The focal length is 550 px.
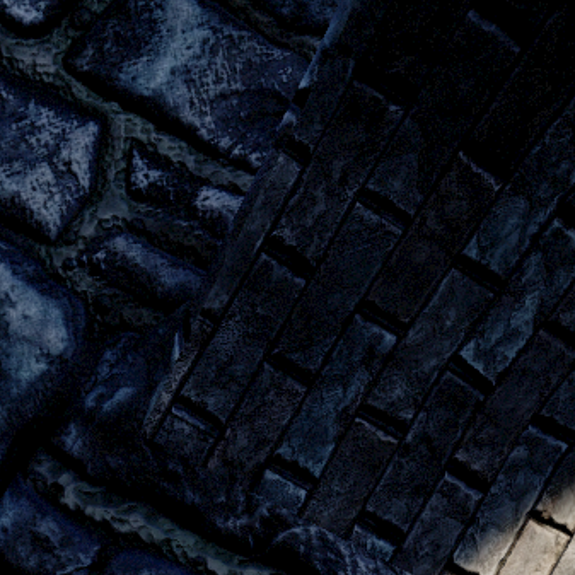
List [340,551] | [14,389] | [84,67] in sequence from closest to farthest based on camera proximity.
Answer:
[340,551] < [14,389] < [84,67]

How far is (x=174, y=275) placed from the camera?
3.70ft

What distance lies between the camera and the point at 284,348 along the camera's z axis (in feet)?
3.39

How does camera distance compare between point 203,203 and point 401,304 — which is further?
point 203,203

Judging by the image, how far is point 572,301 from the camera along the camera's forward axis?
976 millimetres

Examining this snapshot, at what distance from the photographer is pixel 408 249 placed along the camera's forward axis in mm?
999

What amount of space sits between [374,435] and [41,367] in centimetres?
66

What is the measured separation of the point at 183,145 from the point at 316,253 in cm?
40

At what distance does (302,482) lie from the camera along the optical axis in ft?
3.30

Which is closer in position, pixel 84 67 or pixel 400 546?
pixel 400 546

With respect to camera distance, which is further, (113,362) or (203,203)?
(203,203)

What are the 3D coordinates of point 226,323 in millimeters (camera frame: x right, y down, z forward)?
(-111, 73, 1034)

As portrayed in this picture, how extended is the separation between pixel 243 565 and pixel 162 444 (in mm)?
274

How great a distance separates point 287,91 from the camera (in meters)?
1.24

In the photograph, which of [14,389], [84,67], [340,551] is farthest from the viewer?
[84,67]

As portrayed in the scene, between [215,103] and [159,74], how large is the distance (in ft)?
0.41

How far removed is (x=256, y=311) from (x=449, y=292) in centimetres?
36

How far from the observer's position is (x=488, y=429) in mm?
1031

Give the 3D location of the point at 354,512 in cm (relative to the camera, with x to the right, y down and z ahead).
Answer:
(13, 44, 100)

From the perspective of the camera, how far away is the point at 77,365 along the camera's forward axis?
110 cm

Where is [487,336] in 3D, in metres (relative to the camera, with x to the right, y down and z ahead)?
(0.38, 0.10, 1.01)

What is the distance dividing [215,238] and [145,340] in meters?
0.25

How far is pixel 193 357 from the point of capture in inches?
40.4
